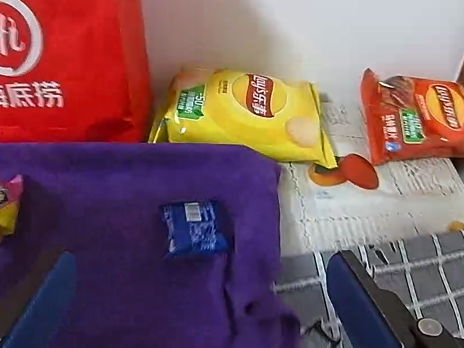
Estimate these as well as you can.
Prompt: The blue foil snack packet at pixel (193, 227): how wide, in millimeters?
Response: Roughly 42 mm.

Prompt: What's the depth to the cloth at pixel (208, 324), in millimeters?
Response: About 234 mm from the camera.

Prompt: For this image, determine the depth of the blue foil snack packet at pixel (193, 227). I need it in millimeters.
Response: 282 mm.

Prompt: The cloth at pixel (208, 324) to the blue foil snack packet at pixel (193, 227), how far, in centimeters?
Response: Around 8.1 cm.

